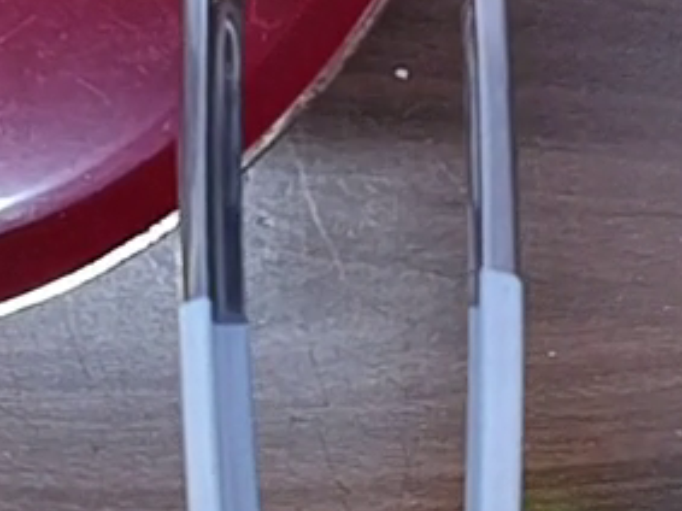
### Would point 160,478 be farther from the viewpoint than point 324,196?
Yes.

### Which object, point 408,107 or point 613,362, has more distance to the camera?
Point 613,362.

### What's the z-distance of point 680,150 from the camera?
Depth: 0.180 m.

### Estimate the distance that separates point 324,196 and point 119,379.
Just about 0.070 m.

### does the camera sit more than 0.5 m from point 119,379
No.

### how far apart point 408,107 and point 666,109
They're about 0.061 m apart.

